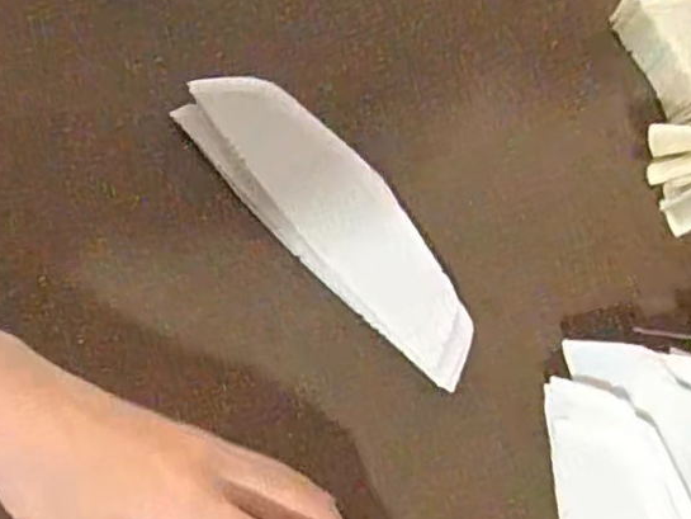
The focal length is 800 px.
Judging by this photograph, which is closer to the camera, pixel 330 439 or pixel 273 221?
pixel 330 439

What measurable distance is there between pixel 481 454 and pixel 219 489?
0.127m

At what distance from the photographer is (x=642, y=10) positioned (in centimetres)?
46.7

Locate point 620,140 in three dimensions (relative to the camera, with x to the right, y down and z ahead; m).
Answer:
(0.156, -0.067, 0.463)

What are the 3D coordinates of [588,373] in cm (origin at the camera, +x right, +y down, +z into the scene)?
(10.9, 5.1, 36.1)

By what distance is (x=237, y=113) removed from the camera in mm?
428

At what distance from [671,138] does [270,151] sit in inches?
7.76

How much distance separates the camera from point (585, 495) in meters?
0.342

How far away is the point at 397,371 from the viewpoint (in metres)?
0.372

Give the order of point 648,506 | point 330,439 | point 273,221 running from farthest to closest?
1. point 273,221
2. point 330,439
3. point 648,506

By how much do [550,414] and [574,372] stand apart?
2.3 cm

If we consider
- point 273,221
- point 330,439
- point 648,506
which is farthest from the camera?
point 273,221

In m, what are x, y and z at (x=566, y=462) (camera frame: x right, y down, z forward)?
(0.095, 0.088, 0.348)

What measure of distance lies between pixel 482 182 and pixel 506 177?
15 millimetres

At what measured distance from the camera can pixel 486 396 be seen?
0.368m

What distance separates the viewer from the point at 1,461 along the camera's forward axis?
280mm

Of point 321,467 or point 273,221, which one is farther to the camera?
point 273,221

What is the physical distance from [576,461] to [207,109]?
25.3cm

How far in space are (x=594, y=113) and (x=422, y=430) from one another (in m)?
0.224

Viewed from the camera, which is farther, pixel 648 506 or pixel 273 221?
pixel 273 221

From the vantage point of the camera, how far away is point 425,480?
358mm

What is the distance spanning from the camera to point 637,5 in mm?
471

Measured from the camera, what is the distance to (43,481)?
0.280m
